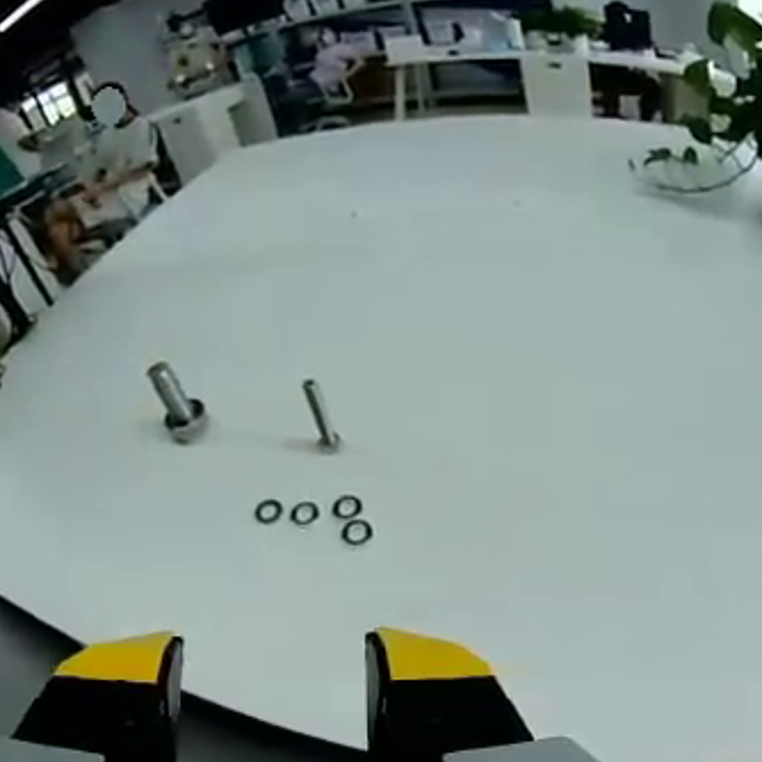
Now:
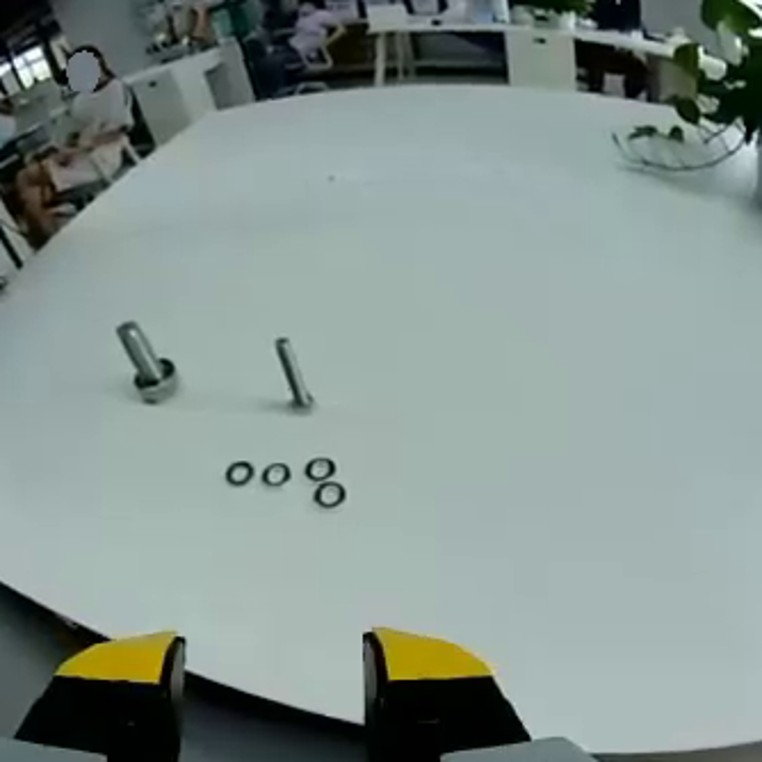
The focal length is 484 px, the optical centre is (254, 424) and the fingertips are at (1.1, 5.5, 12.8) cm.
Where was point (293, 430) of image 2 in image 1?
[320, 468]
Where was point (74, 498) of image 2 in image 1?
[104, 534]
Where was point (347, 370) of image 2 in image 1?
[374, 409]
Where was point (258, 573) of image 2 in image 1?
[284, 608]
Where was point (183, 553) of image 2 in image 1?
[211, 589]
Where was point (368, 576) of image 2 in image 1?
[390, 607]
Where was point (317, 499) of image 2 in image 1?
[344, 537]
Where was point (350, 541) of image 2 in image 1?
[375, 577]
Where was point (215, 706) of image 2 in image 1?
[239, 736]
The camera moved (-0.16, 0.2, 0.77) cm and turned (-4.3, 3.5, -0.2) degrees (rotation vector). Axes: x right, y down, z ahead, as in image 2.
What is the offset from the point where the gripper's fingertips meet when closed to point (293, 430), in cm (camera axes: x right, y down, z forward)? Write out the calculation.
Same point in image 1: (320, 468)
Lens distortion: small
Corrected for the turn = (320, 468) rotated by (4.3, -3.5, 0.2) degrees = (290, 432)
Parallax in x = 290 - 293 = -3 px, too small to triangulate
Depth ~ 32.8 cm
Right of the camera = (x - centre x) * depth / focal length = (293 - 254) * 32.8 / 484 = 2.6 cm
Down from the camera = (y - centre y) * depth / focal length = (430 - 424) * 32.8 / 484 = 0.4 cm
From the fingertips = (right, down, depth) - fingertips = (2.6, 0.4, 32.8) - (1.1, 5.5, 12.8) = (1.5, -5.1, 20.0) cm
Is that point where the fingertips would close? no
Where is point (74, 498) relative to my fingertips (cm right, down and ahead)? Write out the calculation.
Same point in image 1: (104, 534)
Lens distortion: small
Corrected for the turn = (104, 534) rotated by (4.3, -3.5, 0.2) degrees = (73, 498)
Parallax in x = 73 - 74 = -1 px, too small to triangulate
Depth ~ 34.5 cm
Right of the camera ~ -13.6 cm
Down from the camera ~ 5.6 cm
From the fingertips = (right, down, depth) - fingertips = (-13.6, 5.6, 34.5) - (1.1, 5.5, 12.8) = (-14.7, 0.1, 21.7) cm
Is that point where the fingertips would close? no
